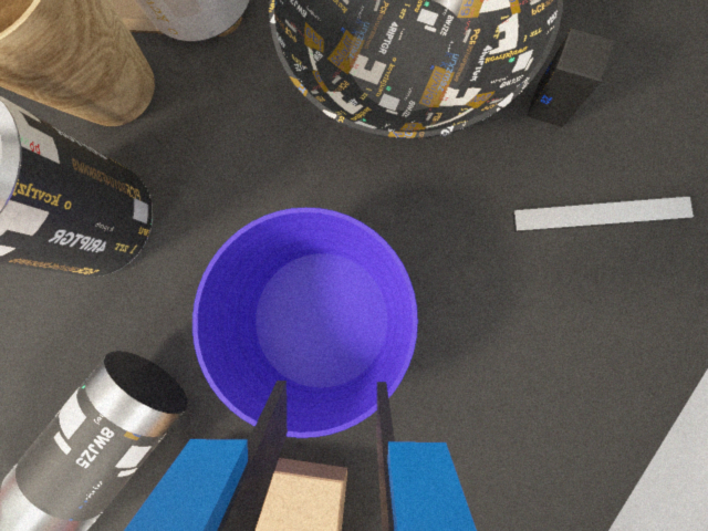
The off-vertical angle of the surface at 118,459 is 39 degrees.
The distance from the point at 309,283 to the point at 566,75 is 0.17m.
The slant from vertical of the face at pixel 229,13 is 0 degrees.
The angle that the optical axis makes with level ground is 81 degrees.
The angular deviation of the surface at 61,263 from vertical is 0 degrees.
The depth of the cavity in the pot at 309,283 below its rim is 0.05m.
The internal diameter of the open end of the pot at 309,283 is 0.10m.
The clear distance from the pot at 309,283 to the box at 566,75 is 0.12m.
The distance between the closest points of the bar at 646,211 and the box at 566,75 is 0.05m.
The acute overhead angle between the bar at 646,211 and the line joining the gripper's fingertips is 4 degrees.
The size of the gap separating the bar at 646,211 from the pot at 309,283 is 0.08m.
